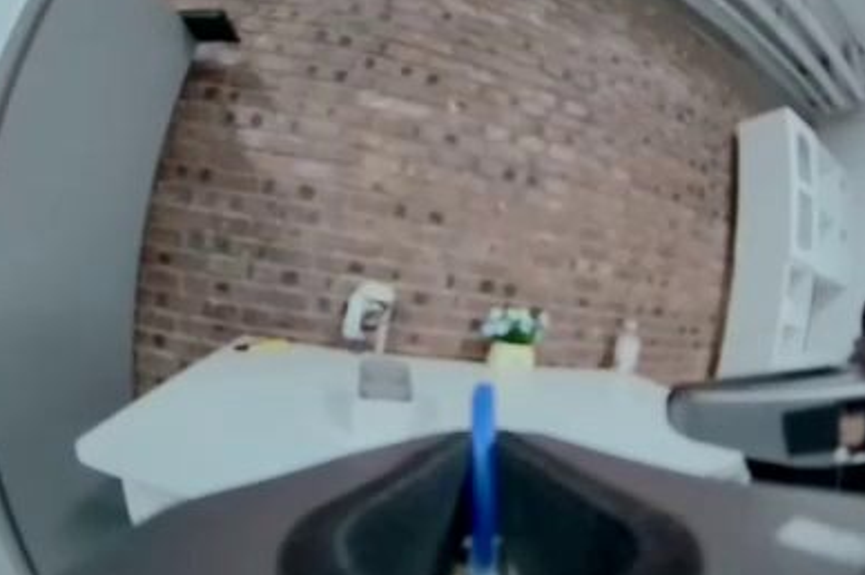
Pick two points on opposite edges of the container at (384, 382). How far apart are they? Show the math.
True size ≈ 8.4 cm
Edge pixels: (353, 401), (413, 401)
Size in pixels = 413 - 353 = 60 px
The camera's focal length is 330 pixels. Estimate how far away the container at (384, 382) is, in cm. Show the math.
Distance from the camera = focal length · true size / size in pixels = 330 · 8.4 / 60 = 46.2 cm
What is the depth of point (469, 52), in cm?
94.6
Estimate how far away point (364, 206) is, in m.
0.868
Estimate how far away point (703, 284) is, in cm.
128.9
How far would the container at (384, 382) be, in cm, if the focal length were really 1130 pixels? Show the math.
Distance from the camera = focal length · true size / size in pixels = 1130 · 8.4 / 60 = 158.2 cm
